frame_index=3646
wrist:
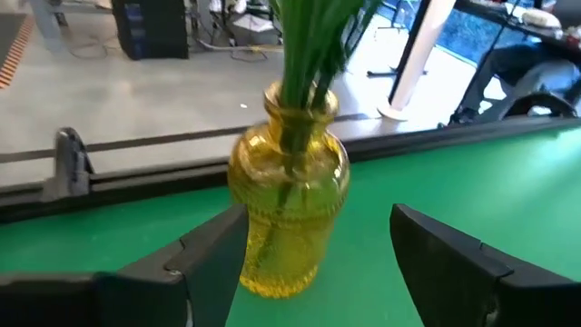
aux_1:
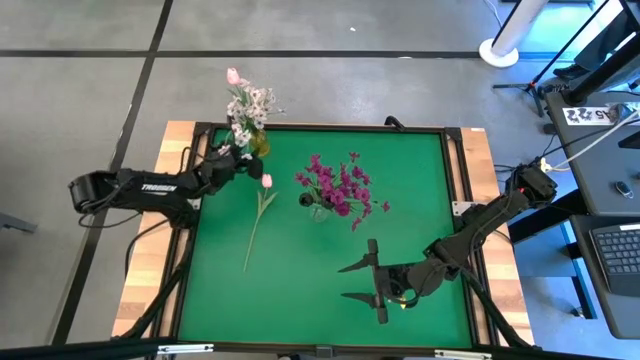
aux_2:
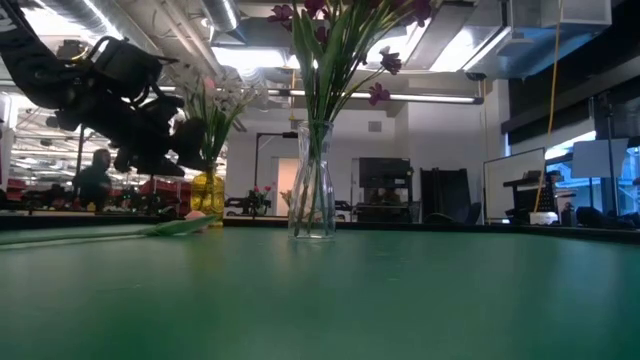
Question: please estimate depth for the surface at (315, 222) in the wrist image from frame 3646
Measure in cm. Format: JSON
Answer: {"answer_cm": 15.1}

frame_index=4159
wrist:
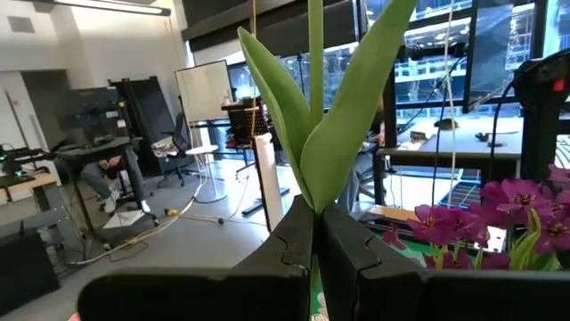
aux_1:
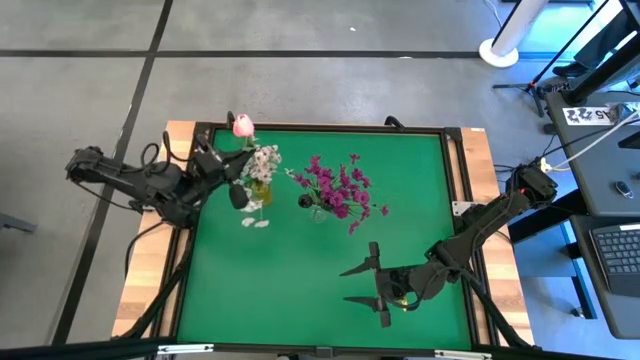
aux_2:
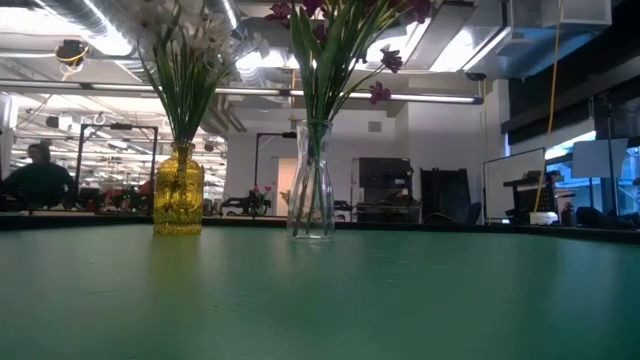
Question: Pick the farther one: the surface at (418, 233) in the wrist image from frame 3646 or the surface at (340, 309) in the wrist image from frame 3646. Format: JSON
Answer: {"answer": "surface at (340, 309) in the wrist image from frame 3646"}

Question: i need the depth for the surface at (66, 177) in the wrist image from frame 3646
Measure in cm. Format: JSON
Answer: {"answer_cm": 20.2}

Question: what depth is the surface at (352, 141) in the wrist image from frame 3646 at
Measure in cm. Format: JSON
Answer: {"answer_cm": 31.6}

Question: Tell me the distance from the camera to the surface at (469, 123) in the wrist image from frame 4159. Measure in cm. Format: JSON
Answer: {"answer_cm": 127.3}

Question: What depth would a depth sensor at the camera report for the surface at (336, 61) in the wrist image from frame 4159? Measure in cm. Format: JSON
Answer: {"answer_cm": 347.0}

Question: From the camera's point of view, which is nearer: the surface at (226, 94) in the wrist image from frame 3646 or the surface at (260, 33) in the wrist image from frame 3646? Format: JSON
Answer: {"answer": "surface at (226, 94) in the wrist image from frame 3646"}

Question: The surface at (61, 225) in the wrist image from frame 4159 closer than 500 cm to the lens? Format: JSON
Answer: {"answer": true}

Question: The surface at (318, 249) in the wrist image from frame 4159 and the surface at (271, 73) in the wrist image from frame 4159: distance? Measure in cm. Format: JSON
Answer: {"answer_cm": 6.3}

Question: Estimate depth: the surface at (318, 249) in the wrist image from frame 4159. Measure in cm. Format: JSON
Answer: {"answer_cm": 9.1}

